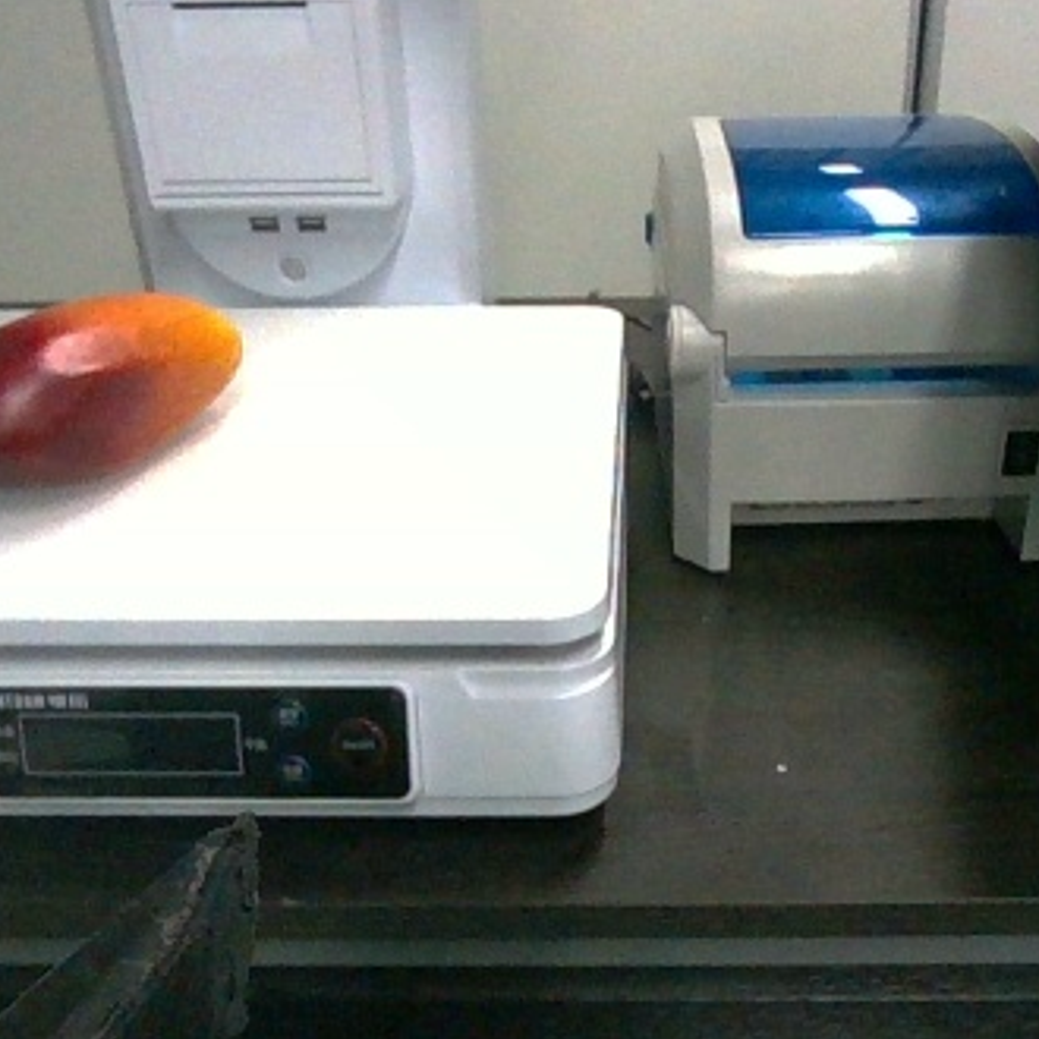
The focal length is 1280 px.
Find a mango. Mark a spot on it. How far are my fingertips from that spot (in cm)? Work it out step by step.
Where the fingertips would meet: pixel (755, 865), depth ≈ 10.1 cm
Mango: pixel (80, 388), depth ≈ 41.6 cm
Ahead = object depth − fingertip depth = 41.6 − 10.1 = 31.5 cm
Right of the fingertips ≈ -19.3 cm
Down from the fingertips ≈ -8.5 cm
Straight-line distance = √(ahead² + right² + down²) = √(31.5² + (-19.3)² + (-8.5)²) = 37.9 cm
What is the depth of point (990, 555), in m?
0.580
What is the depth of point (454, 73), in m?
0.638
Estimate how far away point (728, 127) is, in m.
0.584
